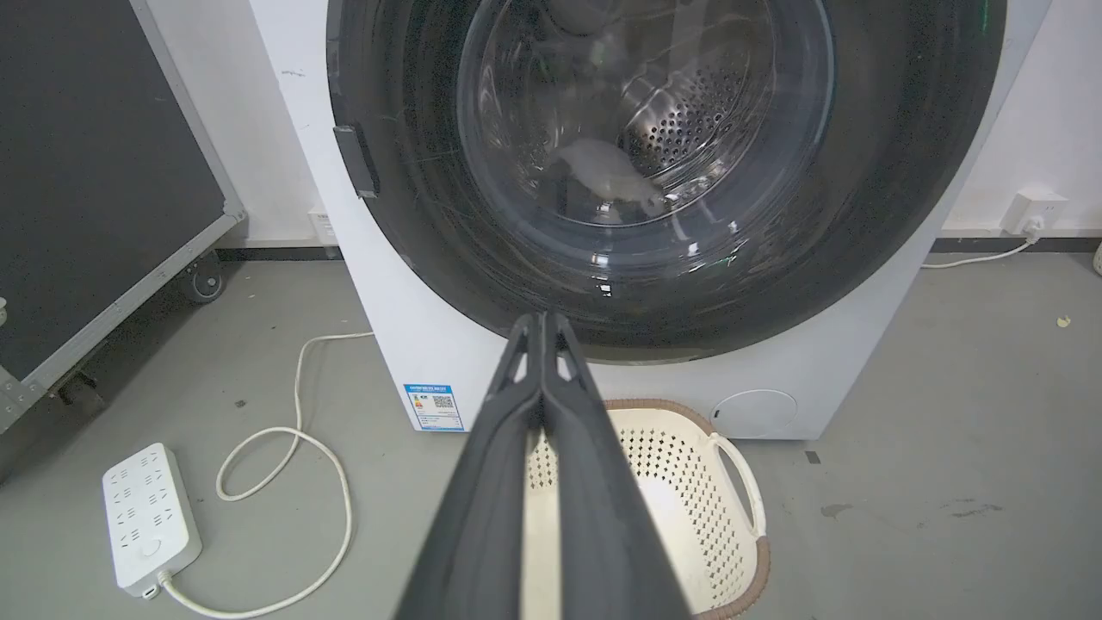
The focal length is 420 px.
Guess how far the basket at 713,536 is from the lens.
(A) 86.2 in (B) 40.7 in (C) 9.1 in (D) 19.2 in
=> (D) 19.2 in
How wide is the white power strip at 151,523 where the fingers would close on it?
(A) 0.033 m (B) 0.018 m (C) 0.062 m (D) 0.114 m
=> (D) 0.114 m
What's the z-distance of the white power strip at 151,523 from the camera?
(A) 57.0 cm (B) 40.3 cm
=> (A) 57.0 cm
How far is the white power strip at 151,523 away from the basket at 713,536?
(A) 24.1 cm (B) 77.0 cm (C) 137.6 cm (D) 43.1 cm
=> (B) 77.0 cm
